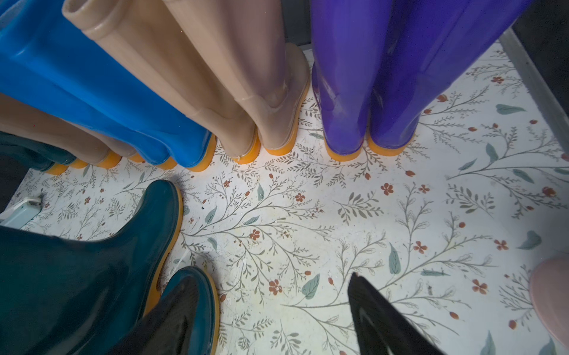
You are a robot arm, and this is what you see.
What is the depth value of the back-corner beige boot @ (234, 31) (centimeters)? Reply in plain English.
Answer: As far as I can tell, the back-corner beige boot @ (234, 31) is 17.2 cm from the camera.
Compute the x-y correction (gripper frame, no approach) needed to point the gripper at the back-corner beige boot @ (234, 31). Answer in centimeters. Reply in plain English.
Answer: To line the gripper up with the back-corner beige boot @ (234, 31) in its own frame, it should move 3.7 cm left and 11.4 cm up.
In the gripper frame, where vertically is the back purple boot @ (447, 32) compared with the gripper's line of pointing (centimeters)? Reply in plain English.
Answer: According to the wrist camera, the back purple boot @ (447, 32) sits relative to the claw's center line at 10.8 cm up.
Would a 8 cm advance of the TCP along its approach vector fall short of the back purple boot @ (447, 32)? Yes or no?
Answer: yes
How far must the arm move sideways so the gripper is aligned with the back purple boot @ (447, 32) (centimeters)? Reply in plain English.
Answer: With respect to the gripper tips, the lateral displacement of the back purple boot @ (447, 32) is 11.9 cm right.
